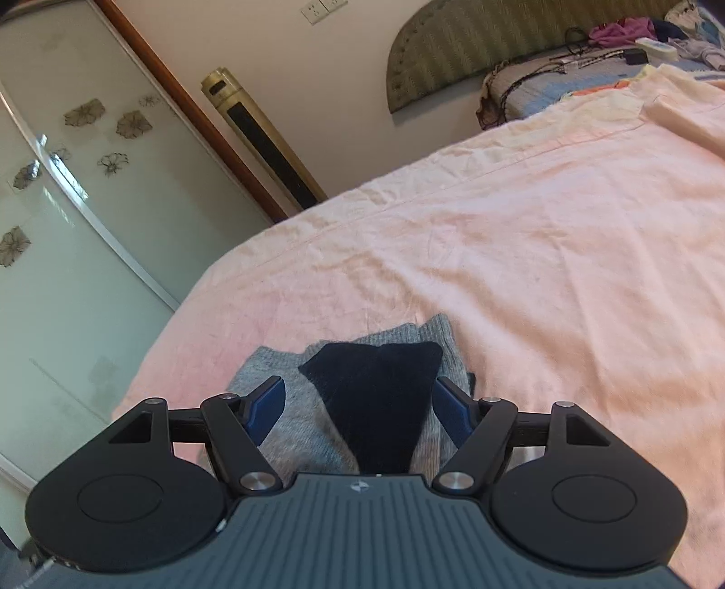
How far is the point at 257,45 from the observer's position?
1.006 m

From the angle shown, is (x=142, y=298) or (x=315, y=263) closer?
(x=315, y=263)

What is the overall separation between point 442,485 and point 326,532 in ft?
0.081

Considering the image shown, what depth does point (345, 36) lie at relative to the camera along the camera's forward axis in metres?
0.944

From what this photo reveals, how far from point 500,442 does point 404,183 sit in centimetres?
46.6

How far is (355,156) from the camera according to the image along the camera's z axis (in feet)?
4.247

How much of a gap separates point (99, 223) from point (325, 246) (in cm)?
86.3

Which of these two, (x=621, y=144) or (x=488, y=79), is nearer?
(x=621, y=144)

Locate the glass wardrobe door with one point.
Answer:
(68, 226)

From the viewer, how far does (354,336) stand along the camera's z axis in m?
0.301

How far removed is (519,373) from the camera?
17.8cm

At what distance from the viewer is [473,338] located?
218 mm

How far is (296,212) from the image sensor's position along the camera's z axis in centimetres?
152.8

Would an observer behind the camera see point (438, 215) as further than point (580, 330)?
Yes

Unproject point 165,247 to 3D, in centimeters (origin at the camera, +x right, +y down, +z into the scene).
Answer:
(-68.6, -20.5, 104.9)

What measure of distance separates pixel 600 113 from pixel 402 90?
3.025 ft

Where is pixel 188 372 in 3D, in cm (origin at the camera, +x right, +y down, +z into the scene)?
(-25.6, 10.1, 45.6)

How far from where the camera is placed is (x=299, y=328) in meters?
0.363
